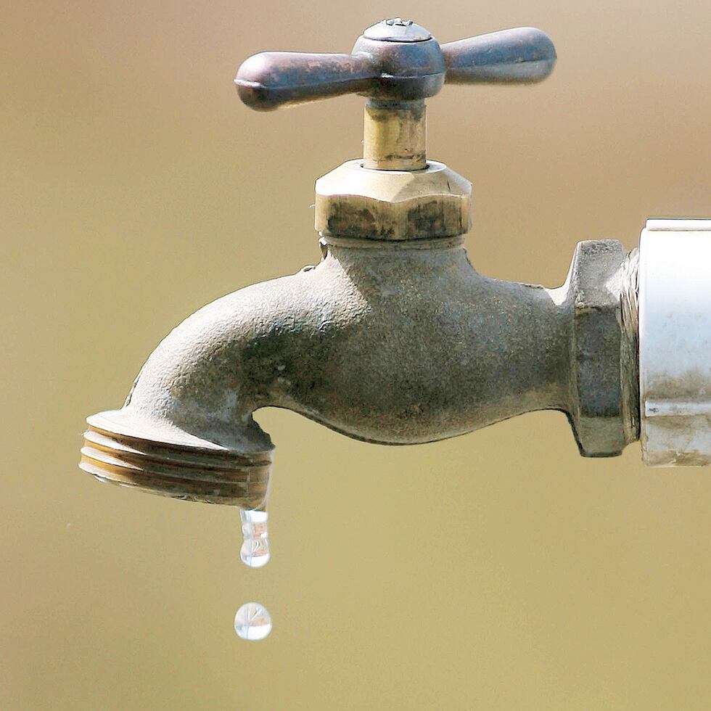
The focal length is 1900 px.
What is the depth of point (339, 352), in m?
0.273
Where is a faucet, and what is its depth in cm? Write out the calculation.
Position in the image: (380, 300)
Edge pixels: (101, 479), (554, 61)
Size in the image = sqrt((554 - 101)^2 + (479 - 61)^2) = 616 px
Physical size: about 8.9 cm
Distance = focal length * physical size / size in the image = 1900 * 8.9 / 616 = 27.5 cm
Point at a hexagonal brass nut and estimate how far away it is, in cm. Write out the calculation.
Position in the image: (393, 202)
Edge pixels: (316, 202), (470, 204)
Size in the image = sqrt((470 - 316)^2 + (204 - 202)^2) = 154 px
Physical size: about 2.2 cm
Distance = focal length * physical size / size in the image = 1900 * 2.2 / 154 = 27.1 cm
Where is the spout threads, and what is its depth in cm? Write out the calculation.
Position in the image: (178, 469)
Edge pixels: (82, 452), (268, 485)
Size in the image = sqrt((268 - 82)^2 + (485 - 452)^2) = 189 px
Physical size: about 2.7 cm
Distance = focal length * physical size / size in the image = 1900 * 2.7 / 189 = 27.1 cm
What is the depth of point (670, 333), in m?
0.264
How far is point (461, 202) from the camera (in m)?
0.277
